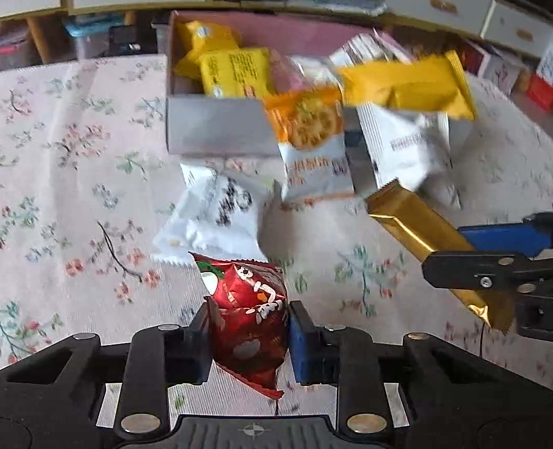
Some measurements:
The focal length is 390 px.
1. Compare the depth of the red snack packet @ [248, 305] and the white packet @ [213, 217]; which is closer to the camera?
the red snack packet
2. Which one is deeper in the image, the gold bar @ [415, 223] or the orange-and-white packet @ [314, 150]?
the orange-and-white packet
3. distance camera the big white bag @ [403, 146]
23.9 cm
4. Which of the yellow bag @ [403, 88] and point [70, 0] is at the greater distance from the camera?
point [70, 0]
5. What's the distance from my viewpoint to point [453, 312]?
20.8 cm
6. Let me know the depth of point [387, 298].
21.0 cm
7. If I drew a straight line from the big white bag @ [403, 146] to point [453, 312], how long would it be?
10.9 cm
